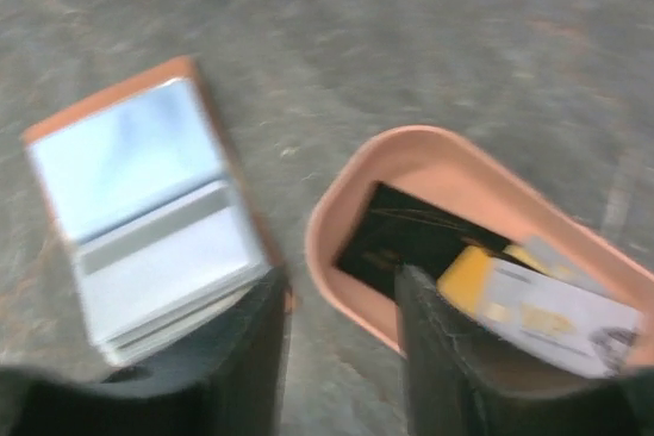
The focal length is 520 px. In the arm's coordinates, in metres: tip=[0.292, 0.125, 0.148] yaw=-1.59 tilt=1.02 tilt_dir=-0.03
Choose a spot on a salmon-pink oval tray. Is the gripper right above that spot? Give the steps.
Salmon-pink oval tray: at (418, 157)
Spot straight below the gripper: (341, 281)
Gap right in the picture ≈ 0.042 m
Gap up in the picture ≈ 0.066 m
Picture right, in the arm's axes = (cos(yaw), sin(yaw)) = (cos(-1.59), sin(-1.59)) = (-0.019, -1.000)
Picture up, in the arm's axes = (-sin(yaw), cos(yaw)) = (1.000, -0.019)
Move = gap right × picture right + gap up × picture up = 0.042 × (-0.019, -1.000) + 0.066 × (1.000, -0.019) = (0.065, -0.043) m
New position = tip + move = (0.292, 0.125) + (0.065, -0.043) = (0.357, 0.082) m
Length of the move = √(0.065² + (-0.043)²) = 0.078 m
Lined up (within 0.02 m)? 0.078 ≥ 0.02, so no
